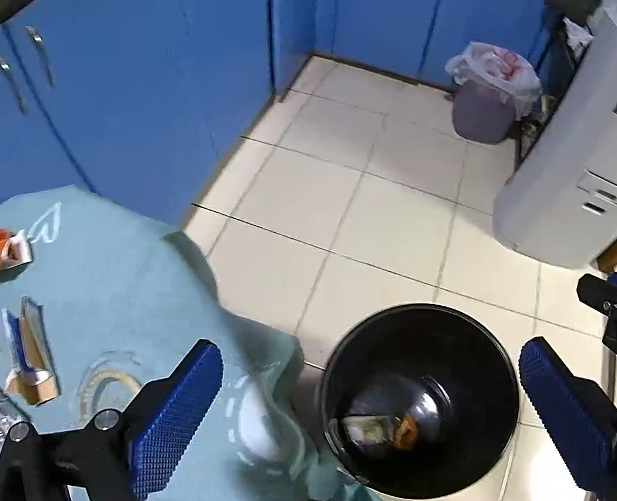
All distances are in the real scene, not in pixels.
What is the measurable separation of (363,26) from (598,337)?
1.363m

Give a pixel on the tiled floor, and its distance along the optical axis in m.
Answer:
(371, 196), 1.047 m

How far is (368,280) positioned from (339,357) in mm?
546

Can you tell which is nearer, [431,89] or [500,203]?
[500,203]

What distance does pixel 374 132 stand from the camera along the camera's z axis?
1183 mm

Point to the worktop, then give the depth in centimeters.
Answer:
(135, 279), 26.1 centimeters

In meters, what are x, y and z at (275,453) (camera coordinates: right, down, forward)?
(-0.025, 0.126, 0.203)

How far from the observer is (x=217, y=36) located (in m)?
0.772

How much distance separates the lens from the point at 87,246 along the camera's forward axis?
27.7cm

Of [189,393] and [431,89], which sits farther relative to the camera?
[431,89]

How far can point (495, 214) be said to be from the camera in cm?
99.2

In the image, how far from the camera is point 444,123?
1.213 m

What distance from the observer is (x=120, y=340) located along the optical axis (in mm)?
237

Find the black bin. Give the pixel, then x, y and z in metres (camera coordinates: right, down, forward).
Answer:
(422, 400), at (0.180, 0.250, 0.544)

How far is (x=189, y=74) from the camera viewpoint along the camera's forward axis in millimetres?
751

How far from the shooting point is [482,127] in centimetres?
110.3

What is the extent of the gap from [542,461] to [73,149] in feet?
3.969

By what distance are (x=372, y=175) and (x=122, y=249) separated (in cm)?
91.3

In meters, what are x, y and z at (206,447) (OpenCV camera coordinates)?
(-0.070, 0.125, 0.203)

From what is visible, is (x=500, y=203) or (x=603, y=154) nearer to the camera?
(x=603, y=154)
